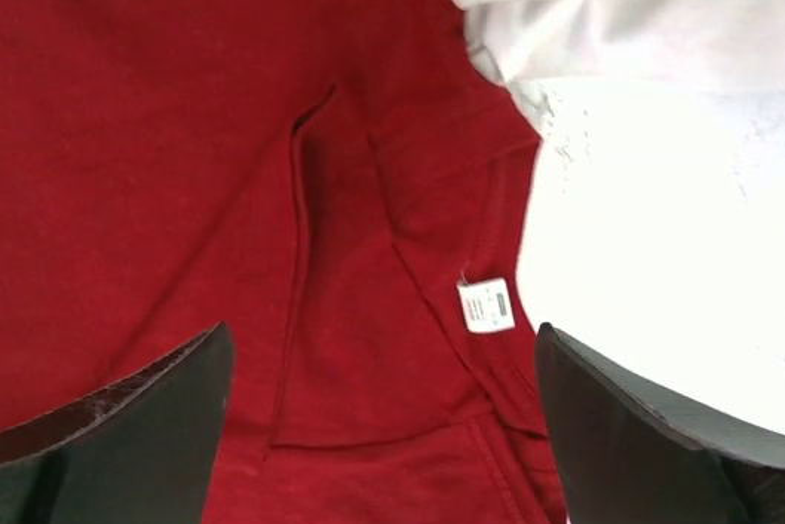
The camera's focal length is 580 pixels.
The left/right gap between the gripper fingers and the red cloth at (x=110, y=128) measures 0.109 meters left.
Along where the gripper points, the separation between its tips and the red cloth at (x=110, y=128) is 0.110 meters.
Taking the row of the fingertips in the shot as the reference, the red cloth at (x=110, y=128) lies above it.
